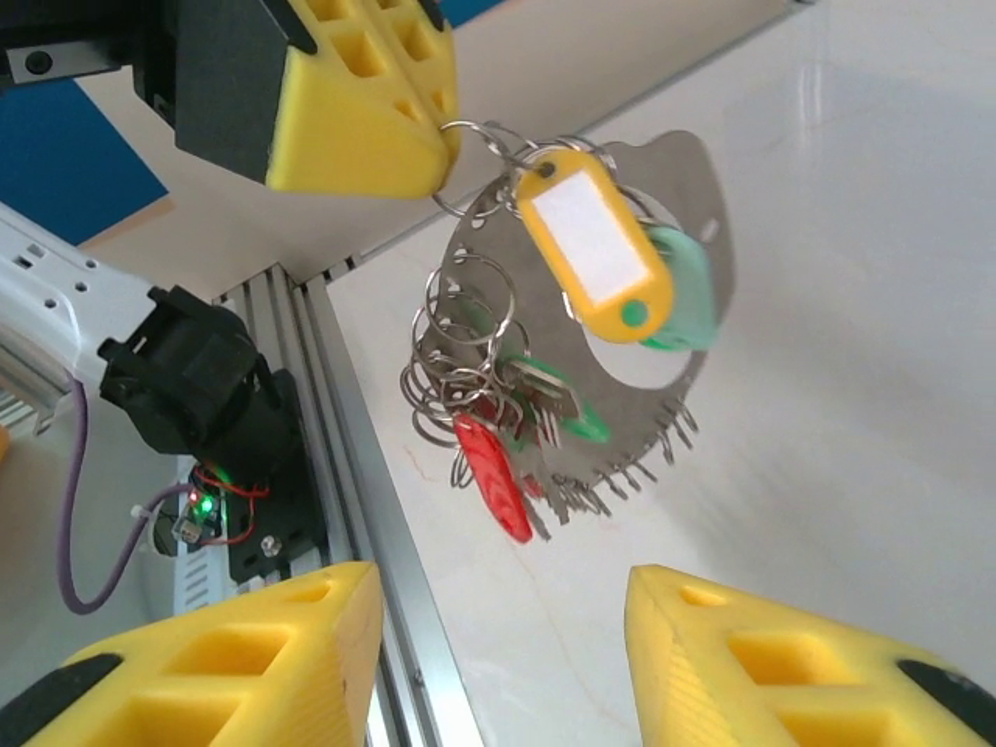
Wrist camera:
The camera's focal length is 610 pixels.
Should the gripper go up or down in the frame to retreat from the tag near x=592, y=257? down
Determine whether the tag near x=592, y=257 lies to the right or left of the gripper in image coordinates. right
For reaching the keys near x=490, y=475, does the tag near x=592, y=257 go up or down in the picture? down
